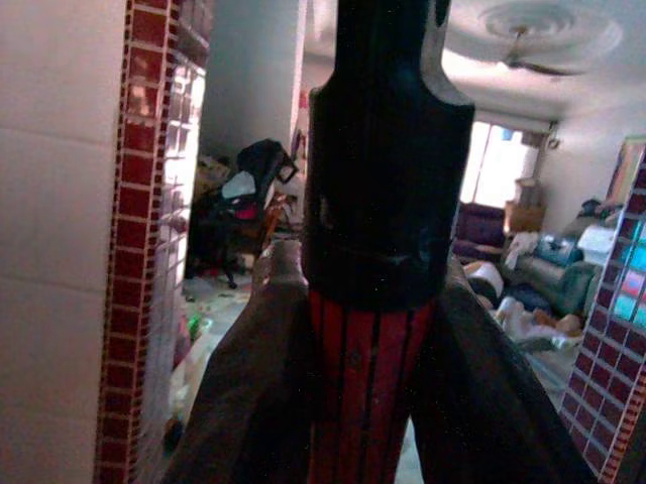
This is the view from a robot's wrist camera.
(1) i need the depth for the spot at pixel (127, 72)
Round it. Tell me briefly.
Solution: Approximately 53 cm.
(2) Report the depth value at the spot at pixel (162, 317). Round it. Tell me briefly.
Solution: I'd say 72 cm.
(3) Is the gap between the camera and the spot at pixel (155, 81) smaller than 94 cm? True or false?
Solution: true
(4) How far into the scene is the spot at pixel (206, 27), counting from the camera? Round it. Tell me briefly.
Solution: Depth: 63 cm.
